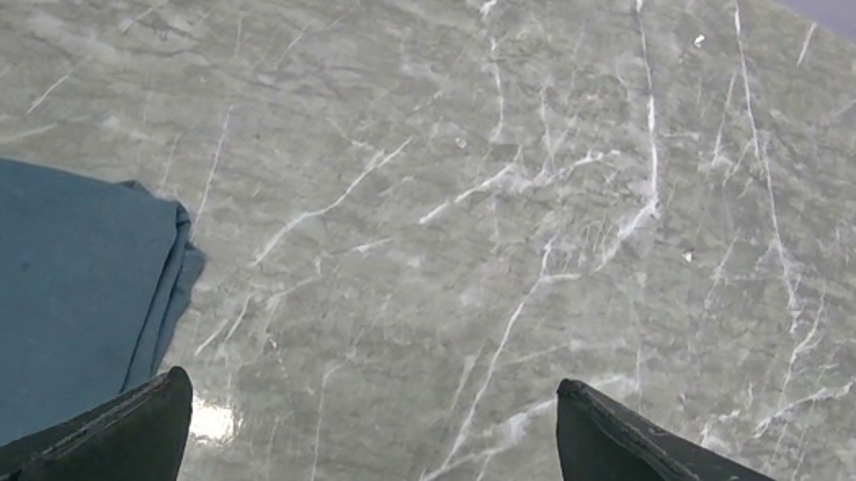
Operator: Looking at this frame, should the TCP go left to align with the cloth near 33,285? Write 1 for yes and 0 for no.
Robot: 1
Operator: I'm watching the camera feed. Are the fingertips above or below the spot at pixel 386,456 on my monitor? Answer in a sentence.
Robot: The fingertips appear above the spot at pixel 386,456 in the picture.
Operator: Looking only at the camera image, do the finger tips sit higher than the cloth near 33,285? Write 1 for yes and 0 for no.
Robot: 0.
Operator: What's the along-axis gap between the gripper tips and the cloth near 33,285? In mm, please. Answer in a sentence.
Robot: Only counting the approach direction, the cloth near 33,285 is forward of the fingertip plane by 106 millimetres.
